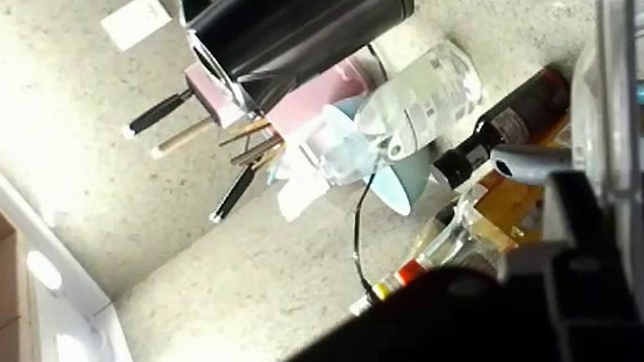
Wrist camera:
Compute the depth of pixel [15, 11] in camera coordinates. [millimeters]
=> 1777
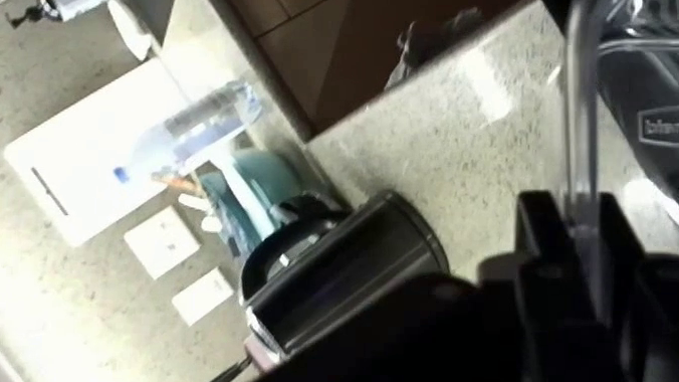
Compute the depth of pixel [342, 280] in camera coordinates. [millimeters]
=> 992
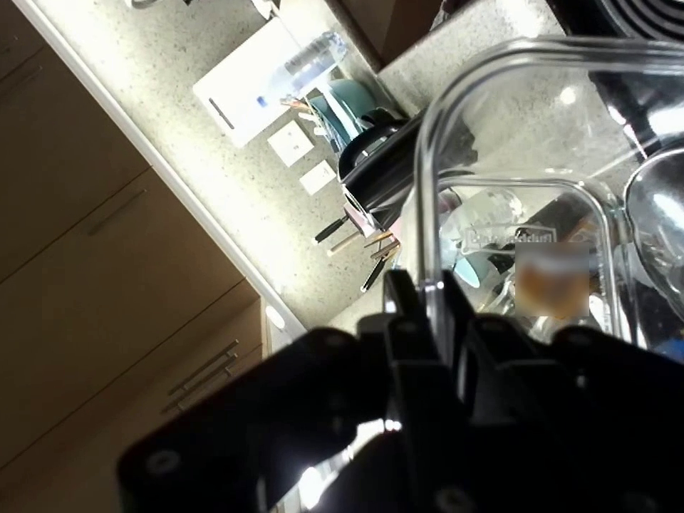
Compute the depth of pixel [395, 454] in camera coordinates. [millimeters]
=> 89
